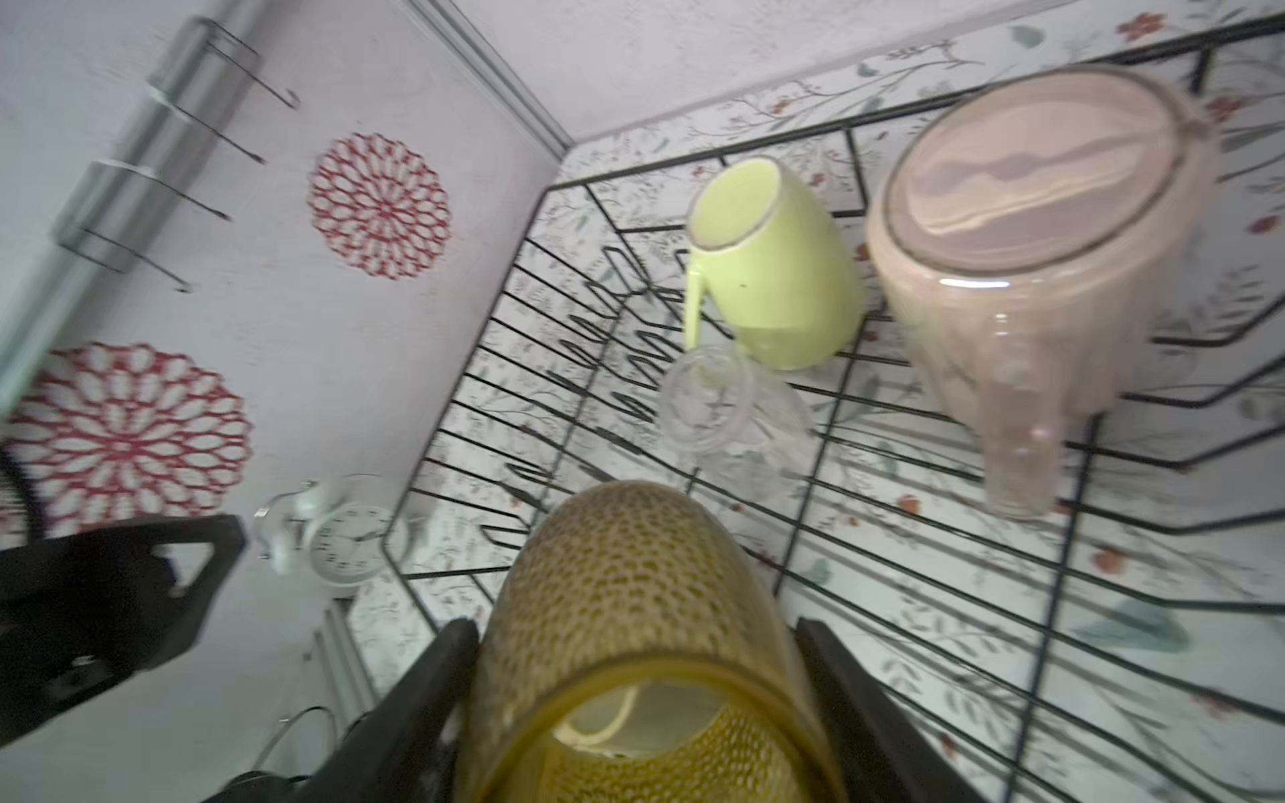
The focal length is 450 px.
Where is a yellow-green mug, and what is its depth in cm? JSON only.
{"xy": [774, 265], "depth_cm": 23.1}
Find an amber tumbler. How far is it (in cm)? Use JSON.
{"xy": [653, 645], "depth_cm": 6.5}
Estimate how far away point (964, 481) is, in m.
0.240
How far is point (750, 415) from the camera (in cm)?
22.7
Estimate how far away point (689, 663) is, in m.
0.064
